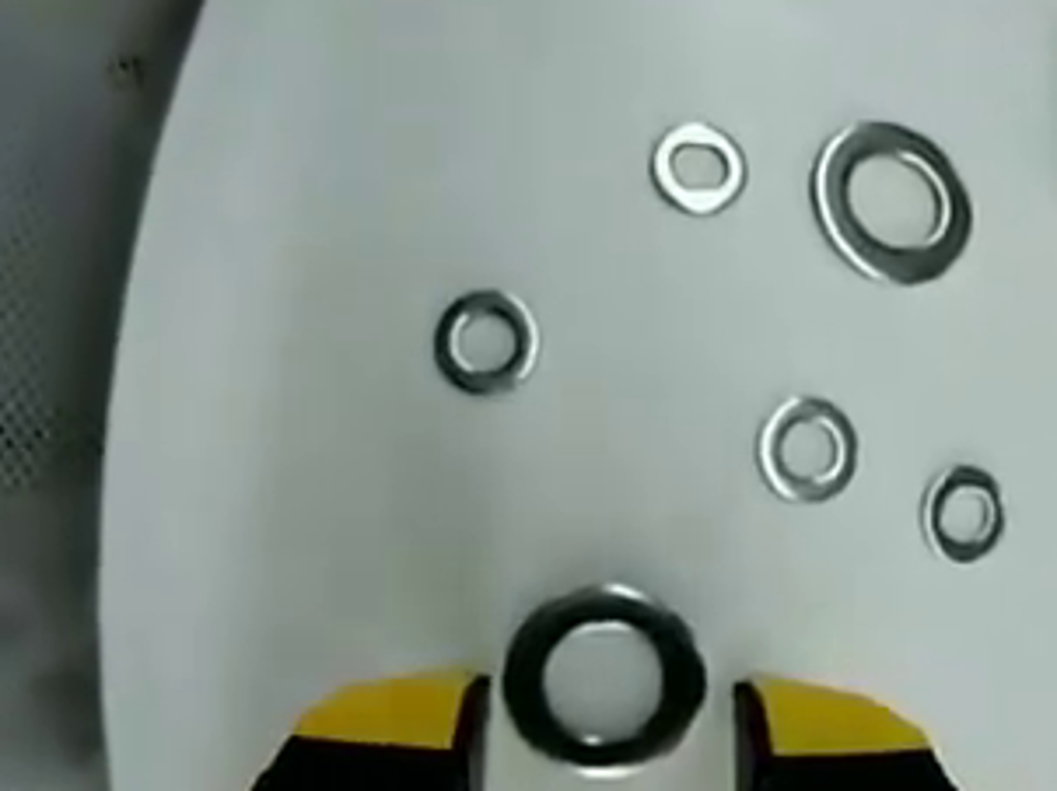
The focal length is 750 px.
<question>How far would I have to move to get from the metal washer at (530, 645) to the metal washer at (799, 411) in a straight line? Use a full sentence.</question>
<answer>The real-world distance between the metal washer at (530, 645) and the metal washer at (799, 411) is approximately 2.6 inches.</answer>
